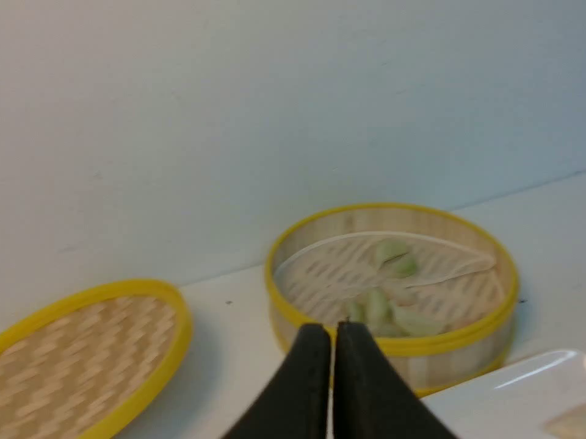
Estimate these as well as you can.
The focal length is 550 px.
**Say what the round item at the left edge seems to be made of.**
It seems to be made of a woven material such as bamboo, with a yellow rim.

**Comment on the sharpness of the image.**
Soft and slightly blurry.

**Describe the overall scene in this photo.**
Two round, yellow-rimmed containers resembling steamer baskets or sieves sit on a pale surface in front of a plain, light wall. One stands upright with a few small, pale green pieces inside, while the other is cut off by the left edge and shows a woven, yellow-brown face. Dark gripper fingers reach in from the bottom, and a pale flat object is partly visible at the lower right.

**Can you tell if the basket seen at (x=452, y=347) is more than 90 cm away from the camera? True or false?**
false

